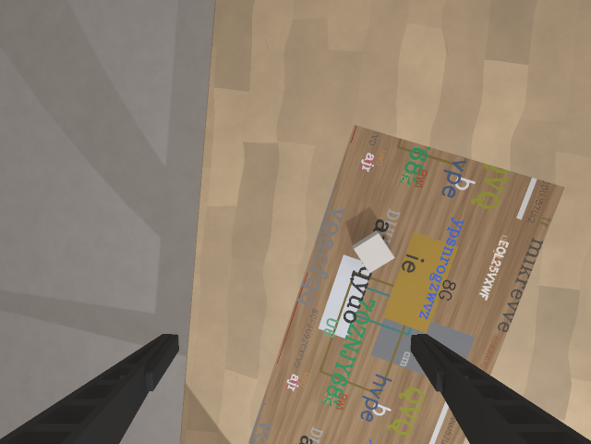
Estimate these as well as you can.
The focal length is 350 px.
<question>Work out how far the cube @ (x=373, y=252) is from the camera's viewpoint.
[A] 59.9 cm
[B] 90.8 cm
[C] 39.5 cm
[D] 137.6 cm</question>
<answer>C</answer>
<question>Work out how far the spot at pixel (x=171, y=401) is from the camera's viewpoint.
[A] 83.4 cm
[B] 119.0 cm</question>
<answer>B</answer>
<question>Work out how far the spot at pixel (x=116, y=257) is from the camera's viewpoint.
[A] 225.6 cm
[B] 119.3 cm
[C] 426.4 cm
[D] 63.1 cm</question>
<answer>B</answer>
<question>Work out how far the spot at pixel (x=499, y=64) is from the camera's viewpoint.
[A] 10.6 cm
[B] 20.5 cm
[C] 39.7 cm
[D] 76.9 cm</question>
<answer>C</answer>
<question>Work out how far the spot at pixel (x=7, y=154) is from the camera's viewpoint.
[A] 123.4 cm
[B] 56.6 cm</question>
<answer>A</answer>
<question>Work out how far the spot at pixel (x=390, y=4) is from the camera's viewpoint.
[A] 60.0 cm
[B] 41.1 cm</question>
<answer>B</answer>
